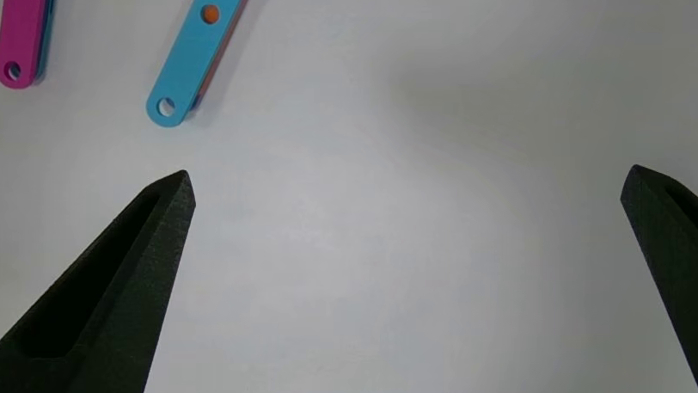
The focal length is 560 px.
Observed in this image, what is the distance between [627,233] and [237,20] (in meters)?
0.221

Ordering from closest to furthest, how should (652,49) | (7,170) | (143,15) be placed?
(652,49) → (143,15) → (7,170)

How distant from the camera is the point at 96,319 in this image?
8.3 centimetres

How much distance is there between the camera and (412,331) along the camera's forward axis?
0.296 m

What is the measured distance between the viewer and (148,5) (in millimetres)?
288

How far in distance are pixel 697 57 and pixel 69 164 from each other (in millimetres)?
323

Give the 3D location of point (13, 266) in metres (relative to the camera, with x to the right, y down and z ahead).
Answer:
(-0.191, 0.040, 0.322)

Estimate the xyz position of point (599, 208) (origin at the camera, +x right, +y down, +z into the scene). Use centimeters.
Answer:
(12.4, 0.6, 27.4)

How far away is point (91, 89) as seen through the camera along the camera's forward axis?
300 millimetres

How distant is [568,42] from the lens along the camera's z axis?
0.264 m

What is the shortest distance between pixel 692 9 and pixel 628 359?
0.174 m

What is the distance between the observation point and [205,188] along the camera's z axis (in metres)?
0.299

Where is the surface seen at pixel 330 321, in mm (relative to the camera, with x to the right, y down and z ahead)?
(-10, 67, 301)

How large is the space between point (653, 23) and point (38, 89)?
31.2cm

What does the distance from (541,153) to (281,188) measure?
5.21 inches

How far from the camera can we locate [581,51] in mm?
264

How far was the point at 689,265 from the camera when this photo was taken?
9.8 centimetres

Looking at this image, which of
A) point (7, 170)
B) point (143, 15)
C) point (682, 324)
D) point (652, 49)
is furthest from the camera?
point (7, 170)

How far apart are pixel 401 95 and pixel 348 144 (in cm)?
3.5

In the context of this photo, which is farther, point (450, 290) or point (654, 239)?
point (450, 290)

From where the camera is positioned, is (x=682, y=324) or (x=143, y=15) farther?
(x=143, y=15)

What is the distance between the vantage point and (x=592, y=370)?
0.938 ft

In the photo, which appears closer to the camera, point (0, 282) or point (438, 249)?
point (438, 249)
